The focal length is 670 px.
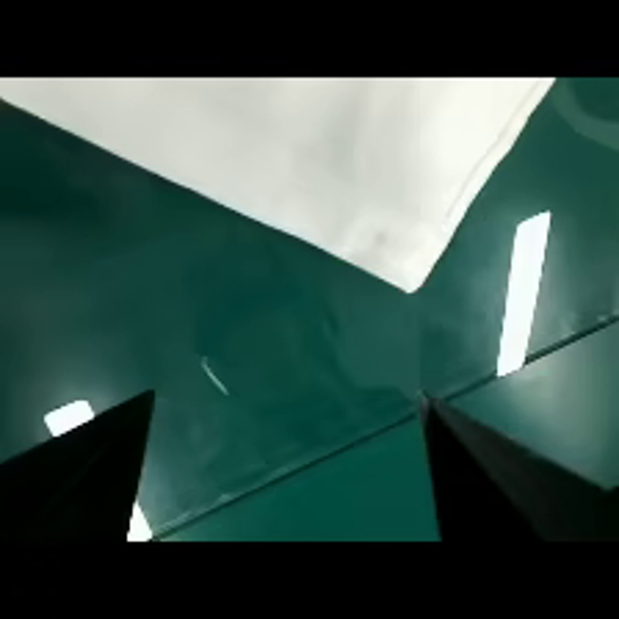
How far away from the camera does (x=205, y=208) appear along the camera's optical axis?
0.219 m

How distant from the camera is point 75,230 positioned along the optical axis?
0.681 feet

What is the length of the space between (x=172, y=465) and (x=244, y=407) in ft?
0.123

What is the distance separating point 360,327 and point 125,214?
4.06 inches

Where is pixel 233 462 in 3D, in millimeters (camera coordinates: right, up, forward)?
(-23, -60, 277)

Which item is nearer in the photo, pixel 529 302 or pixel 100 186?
pixel 100 186

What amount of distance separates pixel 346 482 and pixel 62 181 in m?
0.182

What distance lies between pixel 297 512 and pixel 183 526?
0.052 m

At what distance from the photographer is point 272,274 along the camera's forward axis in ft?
0.785

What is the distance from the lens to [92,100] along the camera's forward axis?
0.190 m

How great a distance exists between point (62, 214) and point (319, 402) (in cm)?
12.8

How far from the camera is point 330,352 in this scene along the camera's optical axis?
0.870ft

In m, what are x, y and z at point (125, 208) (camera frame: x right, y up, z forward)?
(-0.051, 0.035, 0.210)

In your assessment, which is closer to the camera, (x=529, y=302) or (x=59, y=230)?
(x=59, y=230)

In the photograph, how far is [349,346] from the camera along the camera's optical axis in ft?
0.876

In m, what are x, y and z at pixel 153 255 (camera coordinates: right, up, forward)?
(-0.045, 0.021, 0.221)

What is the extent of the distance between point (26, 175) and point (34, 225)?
16 millimetres

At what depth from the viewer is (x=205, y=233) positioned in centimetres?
22.3

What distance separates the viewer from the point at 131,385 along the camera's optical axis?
0.242 m

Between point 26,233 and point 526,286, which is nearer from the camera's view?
point 26,233

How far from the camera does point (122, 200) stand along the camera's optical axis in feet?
0.682
